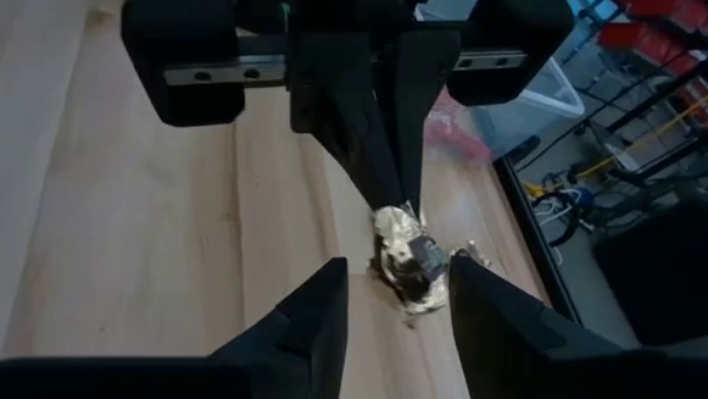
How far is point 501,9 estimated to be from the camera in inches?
6.77

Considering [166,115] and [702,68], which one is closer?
[166,115]

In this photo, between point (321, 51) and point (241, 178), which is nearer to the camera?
point (321, 51)

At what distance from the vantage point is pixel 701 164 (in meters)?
2.470

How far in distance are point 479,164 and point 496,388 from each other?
523 mm

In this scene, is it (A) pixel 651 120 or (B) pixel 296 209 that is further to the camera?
(A) pixel 651 120

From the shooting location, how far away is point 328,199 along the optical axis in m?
0.398

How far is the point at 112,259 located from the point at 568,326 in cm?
29.0

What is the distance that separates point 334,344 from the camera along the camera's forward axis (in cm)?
8.2

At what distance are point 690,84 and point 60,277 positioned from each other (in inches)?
146.14

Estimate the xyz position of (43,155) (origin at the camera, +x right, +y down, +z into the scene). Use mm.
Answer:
(-226, -32, 284)

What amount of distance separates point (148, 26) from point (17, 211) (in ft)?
0.674

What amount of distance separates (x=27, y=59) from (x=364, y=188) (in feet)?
1.081

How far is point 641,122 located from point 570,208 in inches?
56.73

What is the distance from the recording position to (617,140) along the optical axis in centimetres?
308.9

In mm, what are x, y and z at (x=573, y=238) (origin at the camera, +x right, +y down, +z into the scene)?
(1286, 229, 2313)

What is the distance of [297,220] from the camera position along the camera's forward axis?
36.7 centimetres

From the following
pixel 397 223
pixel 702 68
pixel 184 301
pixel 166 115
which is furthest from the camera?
pixel 702 68

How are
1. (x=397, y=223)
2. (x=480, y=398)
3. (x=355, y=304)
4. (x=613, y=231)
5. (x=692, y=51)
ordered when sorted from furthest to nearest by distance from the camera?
(x=692, y=51), (x=613, y=231), (x=355, y=304), (x=397, y=223), (x=480, y=398)

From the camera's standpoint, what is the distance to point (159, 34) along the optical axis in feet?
0.450

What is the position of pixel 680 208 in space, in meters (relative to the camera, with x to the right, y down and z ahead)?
(1.691, 0.044, 2.037)

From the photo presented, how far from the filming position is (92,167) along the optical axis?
29.7 cm

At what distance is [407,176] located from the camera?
151mm
